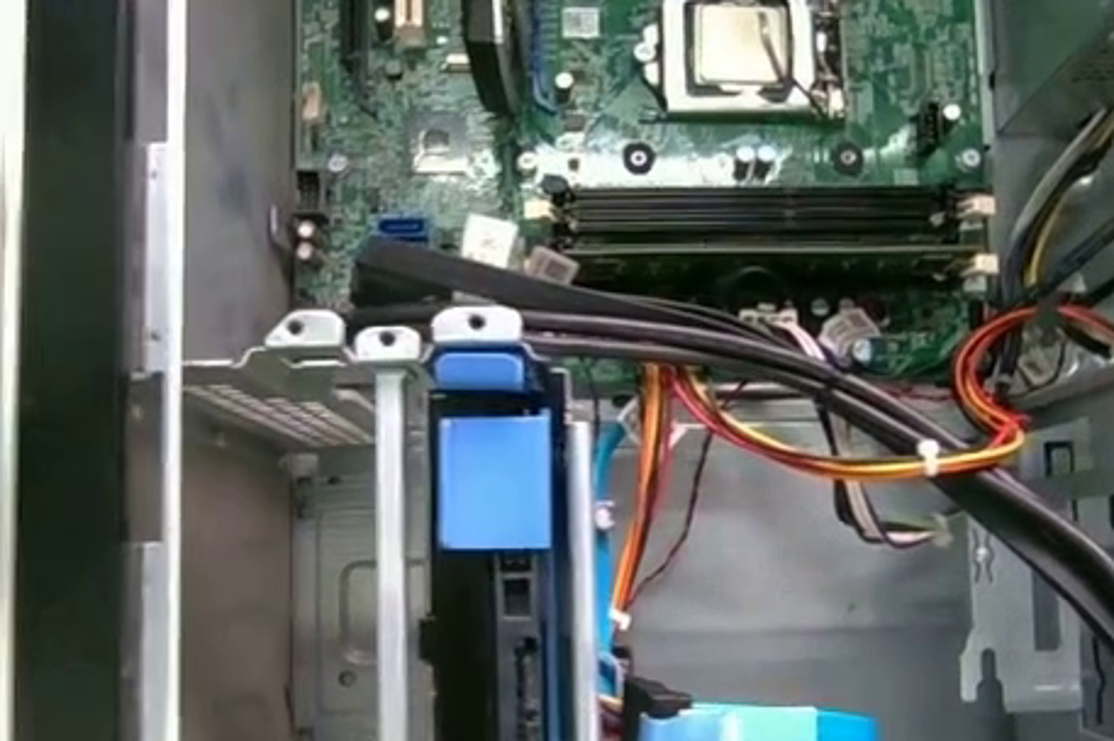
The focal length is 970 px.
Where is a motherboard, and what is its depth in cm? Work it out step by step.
Position in the image: (693, 98)
Edges: (298, 136), (983, 136)
Span in pixels = 983 - 298 = 685 px
True span ~ 24.3 cm
Distance from the camera = focal length * true span / span in pixels = 970 * 24.3 / 685 = 34.4 cm
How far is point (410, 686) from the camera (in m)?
0.19
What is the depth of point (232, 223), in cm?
28.2
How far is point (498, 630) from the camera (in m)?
0.19
